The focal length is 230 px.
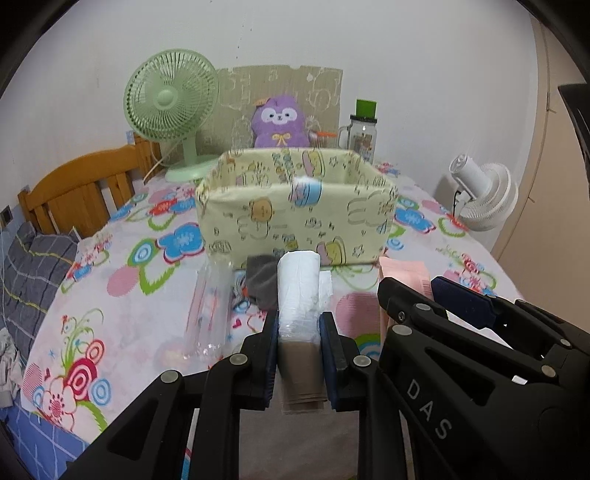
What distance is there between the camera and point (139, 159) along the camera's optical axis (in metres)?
0.53

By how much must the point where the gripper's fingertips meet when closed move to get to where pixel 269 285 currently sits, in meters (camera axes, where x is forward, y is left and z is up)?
(0.065, 0.024, 0.011)

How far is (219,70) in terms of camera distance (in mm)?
445

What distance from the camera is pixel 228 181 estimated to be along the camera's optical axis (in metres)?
0.28

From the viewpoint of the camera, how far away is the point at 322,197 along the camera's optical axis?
0.20m

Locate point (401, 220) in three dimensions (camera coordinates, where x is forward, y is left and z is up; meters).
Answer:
(0.347, -0.173, 0.063)

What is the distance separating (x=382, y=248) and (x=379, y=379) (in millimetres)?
202

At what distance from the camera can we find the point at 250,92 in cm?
50.7

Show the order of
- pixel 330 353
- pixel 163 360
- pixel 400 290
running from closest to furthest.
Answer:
pixel 330 353
pixel 400 290
pixel 163 360

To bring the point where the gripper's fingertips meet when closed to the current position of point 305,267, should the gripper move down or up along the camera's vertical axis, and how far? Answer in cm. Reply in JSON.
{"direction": "up", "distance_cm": 2.9}

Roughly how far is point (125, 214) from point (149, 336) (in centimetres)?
31.9

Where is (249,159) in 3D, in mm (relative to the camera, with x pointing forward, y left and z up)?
(302, 69, 142)

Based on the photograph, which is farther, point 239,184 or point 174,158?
point 174,158

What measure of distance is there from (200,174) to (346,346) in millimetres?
525

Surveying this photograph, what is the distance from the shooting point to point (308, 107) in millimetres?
555

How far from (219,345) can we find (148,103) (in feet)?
1.54

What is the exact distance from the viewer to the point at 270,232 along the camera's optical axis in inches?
8.37

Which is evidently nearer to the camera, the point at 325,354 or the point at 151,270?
the point at 325,354

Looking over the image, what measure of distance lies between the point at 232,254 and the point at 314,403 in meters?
0.17

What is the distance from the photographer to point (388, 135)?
0.62m

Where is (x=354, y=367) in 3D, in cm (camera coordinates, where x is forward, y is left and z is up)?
(6.9, -1.9, -3.7)

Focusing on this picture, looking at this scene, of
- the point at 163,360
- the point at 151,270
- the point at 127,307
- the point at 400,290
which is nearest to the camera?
the point at 400,290

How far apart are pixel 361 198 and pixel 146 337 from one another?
0.24 meters

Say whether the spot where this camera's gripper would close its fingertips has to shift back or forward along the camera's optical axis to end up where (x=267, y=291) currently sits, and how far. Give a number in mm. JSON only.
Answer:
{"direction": "forward", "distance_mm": 64}

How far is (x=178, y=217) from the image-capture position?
13.39 inches

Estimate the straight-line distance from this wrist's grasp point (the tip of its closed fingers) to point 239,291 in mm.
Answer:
104

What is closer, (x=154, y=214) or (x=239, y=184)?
(x=239, y=184)
